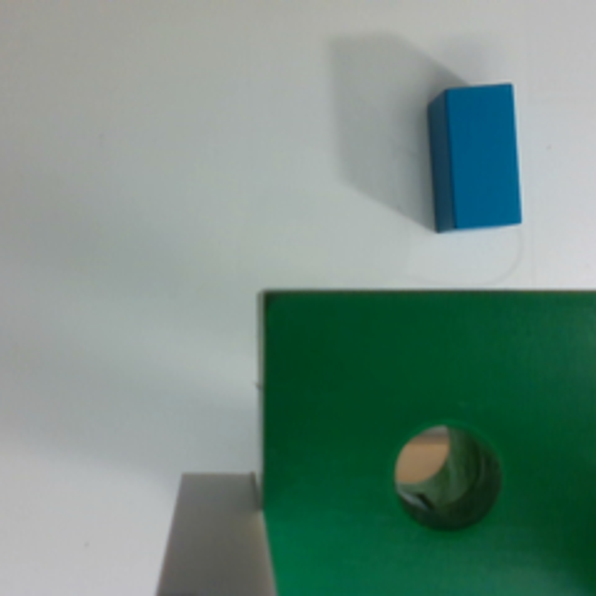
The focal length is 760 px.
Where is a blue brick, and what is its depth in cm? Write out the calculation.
Location: (470, 117)
Endpoints: (469, 89), (479, 228)
Size in pixels = √((479 − 469)² + (228 − 89)²) = 139 px
True size ≈ 5.9 cm
Distance from the camera = focal length × true size / size in pixels = 760 × 5.9 / 139 = 32.3 cm
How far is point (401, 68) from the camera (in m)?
0.35
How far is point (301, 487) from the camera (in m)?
0.10
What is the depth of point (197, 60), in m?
0.35
